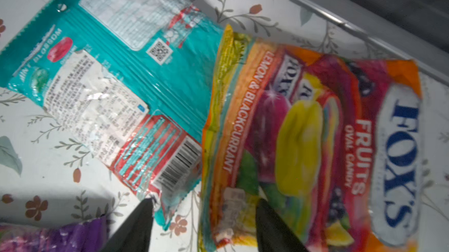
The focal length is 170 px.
Q1. If a robot asked for the item further left, in the camera's view, chose wrongly, which did it take, the multicolour fruit packet located at (313, 130) or the teal packet located at (109, 59)?
A1. The multicolour fruit packet.

Q2. If this image loads line by line from the top down, which of the teal packet located at (109, 59) or the multicolour fruit packet located at (313, 130) appears on screen first?
A2. The teal packet.

Q3. If you nudge a selection box from the multicolour fruit packet located at (313, 130) to the teal packet located at (109, 59) on this image using arrow keys, do you press left or right?
A3. Left.

Q4. Cropping away the lower part of the picture bit by bit, which of the teal packet located at (109, 59) or the multicolour fruit packet located at (313, 130) is the last to remain?
A4. The teal packet.

